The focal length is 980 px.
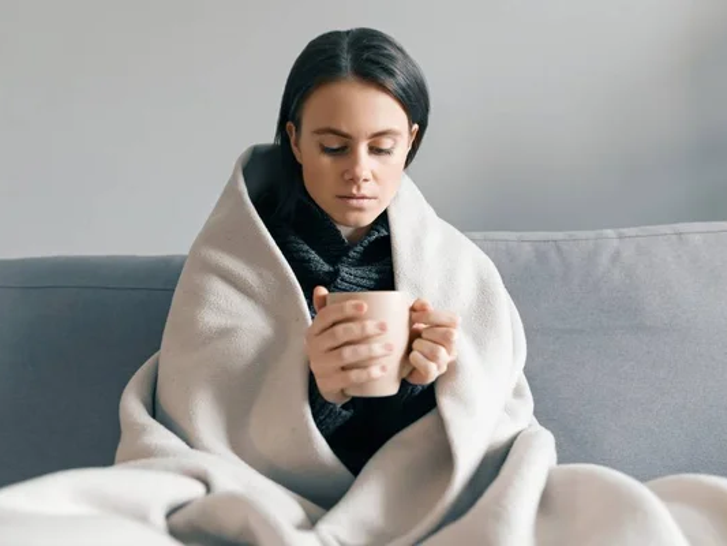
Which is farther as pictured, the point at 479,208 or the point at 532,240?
the point at 479,208

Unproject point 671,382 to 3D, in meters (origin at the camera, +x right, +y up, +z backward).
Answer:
(0.45, -0.16, -1.43)

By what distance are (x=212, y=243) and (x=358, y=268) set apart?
0.19 metres

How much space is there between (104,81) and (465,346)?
0.97 meters

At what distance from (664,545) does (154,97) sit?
128 centimetres

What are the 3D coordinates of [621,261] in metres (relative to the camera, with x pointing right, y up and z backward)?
(0.40, 0.02, -1.52)

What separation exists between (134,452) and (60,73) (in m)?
0.93

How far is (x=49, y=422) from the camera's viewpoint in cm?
142

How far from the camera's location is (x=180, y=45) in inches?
71.8

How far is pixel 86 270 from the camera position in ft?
5.00

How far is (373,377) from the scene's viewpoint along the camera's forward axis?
1030mm

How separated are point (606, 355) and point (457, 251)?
0.98ft

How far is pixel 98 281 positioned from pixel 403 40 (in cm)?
75

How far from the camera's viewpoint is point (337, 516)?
3.56ft

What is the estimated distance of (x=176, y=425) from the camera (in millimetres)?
1203

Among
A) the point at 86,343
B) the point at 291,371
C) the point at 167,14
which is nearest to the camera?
the point at 291,371

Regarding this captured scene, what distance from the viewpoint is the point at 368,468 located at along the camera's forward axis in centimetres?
115

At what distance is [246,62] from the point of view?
1831mm

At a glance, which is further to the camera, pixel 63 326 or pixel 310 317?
pixel 63 326

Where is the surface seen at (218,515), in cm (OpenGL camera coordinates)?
(-14, -24, -98)

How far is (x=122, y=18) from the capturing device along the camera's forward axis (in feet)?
5.95

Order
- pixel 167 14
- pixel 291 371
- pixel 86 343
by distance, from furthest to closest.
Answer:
1. pixel 167 14
2. pixel 86 343
3. pixel 291 371

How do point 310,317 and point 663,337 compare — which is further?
point 663,337
